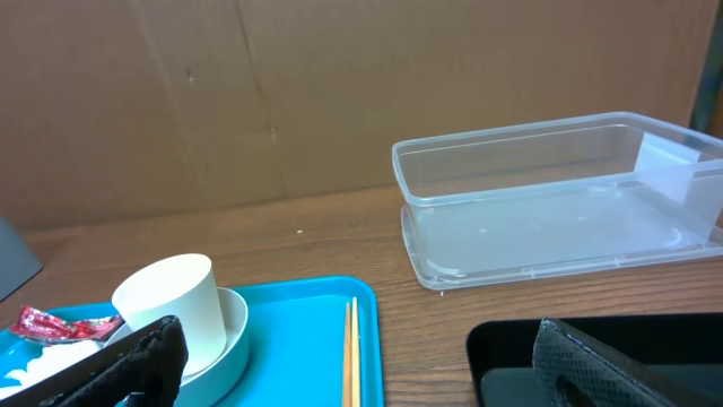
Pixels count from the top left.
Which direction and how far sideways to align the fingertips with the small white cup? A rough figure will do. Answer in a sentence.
For the fingers to line up with the small white cup, the hand should shift 17 centimetres left.

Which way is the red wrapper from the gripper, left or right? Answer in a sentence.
To reach the red wrapper, the hand has to go left.

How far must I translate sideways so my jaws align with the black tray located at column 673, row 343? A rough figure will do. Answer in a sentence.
The horizontal offset in the image from the tool tip to the black tray is 22 centimetres right.

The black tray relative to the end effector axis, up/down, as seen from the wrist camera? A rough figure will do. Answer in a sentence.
For the arm to point straight at the black tray, its up/down shift in the gripper's own frame is 12 centimetres down.

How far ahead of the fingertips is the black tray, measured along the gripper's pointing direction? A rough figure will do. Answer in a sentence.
The axial distance from the jaws to the black tray is 12 centimetres.

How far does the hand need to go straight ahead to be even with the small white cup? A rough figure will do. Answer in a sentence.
The approach depth from the fingertips to the small white cup is about 18 centimetres.

